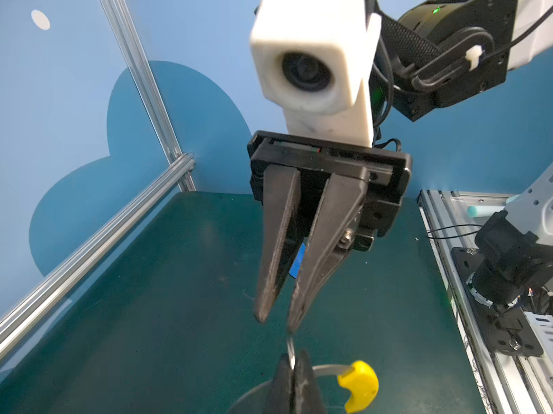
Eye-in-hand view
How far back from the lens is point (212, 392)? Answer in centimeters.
Approximately 32.0cm.
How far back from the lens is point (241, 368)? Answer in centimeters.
Approximately 33.8cm.
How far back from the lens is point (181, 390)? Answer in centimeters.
Approximately 32.7cm.
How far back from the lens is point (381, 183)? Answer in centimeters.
Approximately 13.0cm.
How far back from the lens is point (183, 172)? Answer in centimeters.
Approximately 69.7cm.
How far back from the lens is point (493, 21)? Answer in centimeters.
Approximately 16.2cm.
